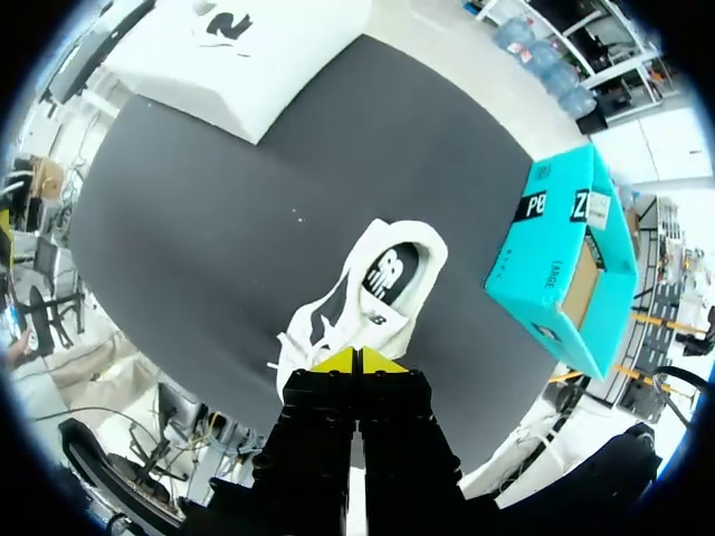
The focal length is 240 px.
- Which object, pixel <461, 451> or pixel <170, 242>, has more distance to the camera?
- pixel <461, 451>
- Distance of pixel <174, 144> from the lens?
- 0.254 meters
- From the camera, how far is pixel <239, 146>?
- 0.274 meters
- Along the viewing direction, how far away is pixel <457, 402>?
- 0.353 meters
- Depth estimate for pixel <333, 160>, please.
- 0.296 meters
- What is the distance between the camera and pixel <474, 243>?
- 0.336 meters
